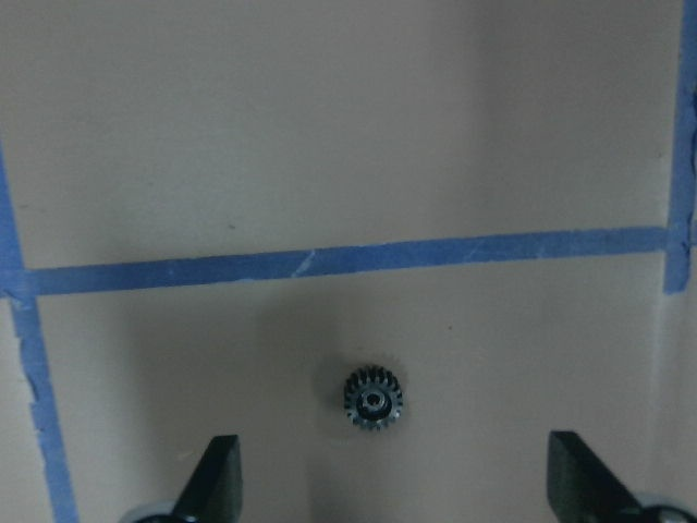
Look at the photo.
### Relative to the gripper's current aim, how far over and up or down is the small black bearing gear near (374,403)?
0.4 cm to the left and 0.1 cm up, roughly.

